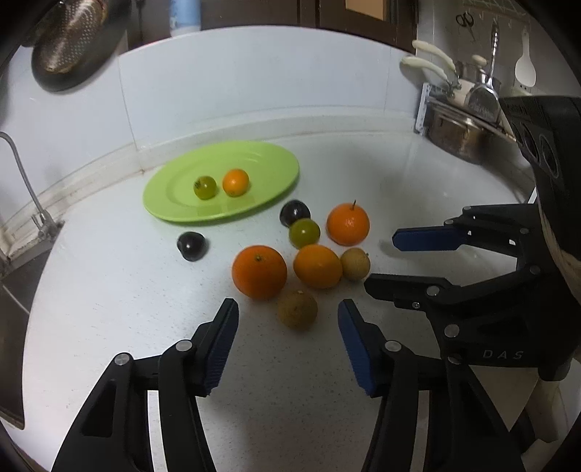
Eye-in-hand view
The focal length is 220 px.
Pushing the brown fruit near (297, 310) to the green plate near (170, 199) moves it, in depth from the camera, farther
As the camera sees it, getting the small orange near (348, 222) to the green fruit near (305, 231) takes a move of 3.6 cm left, 0.9 cm down and 0.1 cm forward.
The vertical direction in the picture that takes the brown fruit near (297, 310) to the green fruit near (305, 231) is up.
